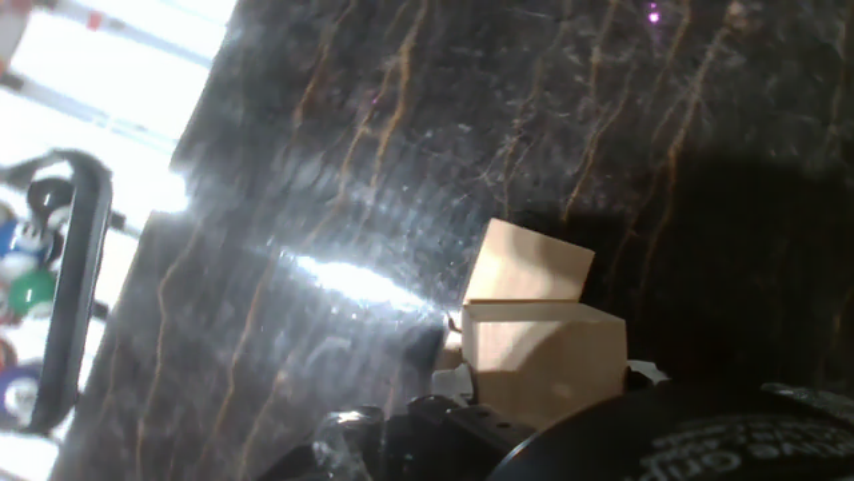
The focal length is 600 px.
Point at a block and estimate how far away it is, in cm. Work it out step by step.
Pixel: (531, 266)
Edge pixels: (476, 259), (580, 294)
Apparent size = √((580 - 476)² + (294 - 259)²) = 110 px
Real size ≈ 4.7 cm
Depth = focal length · real size / apparent size = 600 · 4.7 / 110 = 25.6 cm
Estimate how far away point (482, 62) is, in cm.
31.1
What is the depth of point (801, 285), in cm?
30.8
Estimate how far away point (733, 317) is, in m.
0.31
